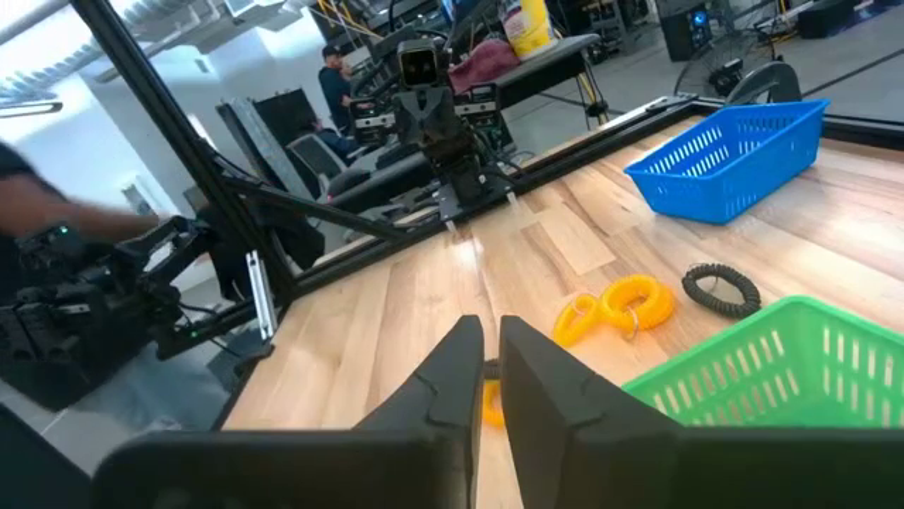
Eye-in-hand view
To move the black spring keychain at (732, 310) toward the middle of the image, do I slide it right or left?
a) right
b) left
b) left
Would a small move of the gripper to the camera's right take it farther from the black spring keychain?
a) yes
b) no
b) no
